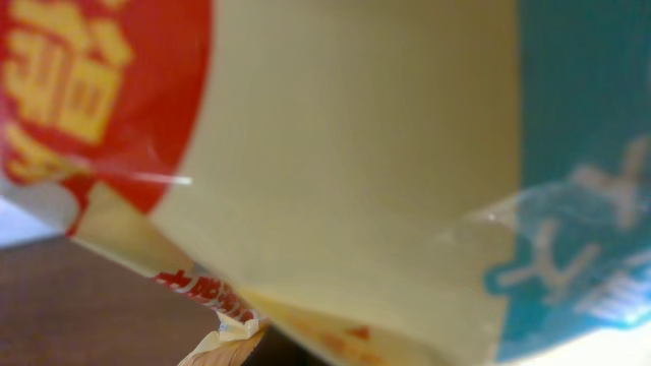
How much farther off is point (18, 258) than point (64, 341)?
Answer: Approx. 4.5cm.
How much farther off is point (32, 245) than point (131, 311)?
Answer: Approx. 5.1cm.
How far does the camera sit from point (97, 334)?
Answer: Approx. 24.7cm.
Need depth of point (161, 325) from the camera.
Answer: Approx. 23.8cm.
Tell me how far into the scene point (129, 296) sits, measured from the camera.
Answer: Approx. 25.4cm.
